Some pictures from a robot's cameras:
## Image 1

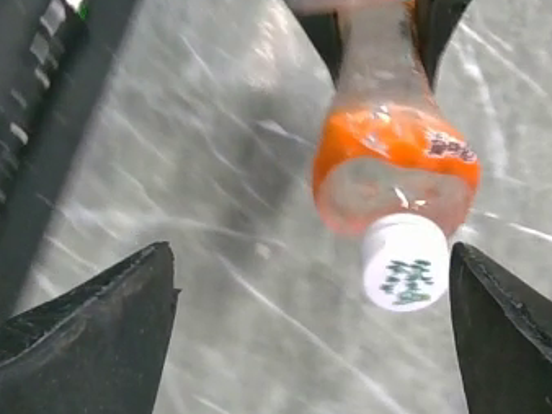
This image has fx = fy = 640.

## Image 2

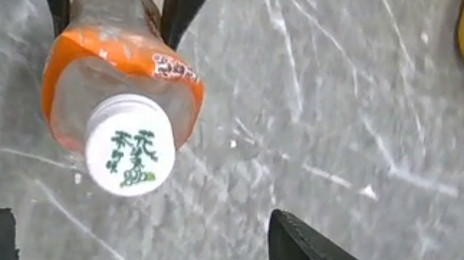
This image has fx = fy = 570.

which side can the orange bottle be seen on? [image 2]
left

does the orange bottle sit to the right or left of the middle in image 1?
right

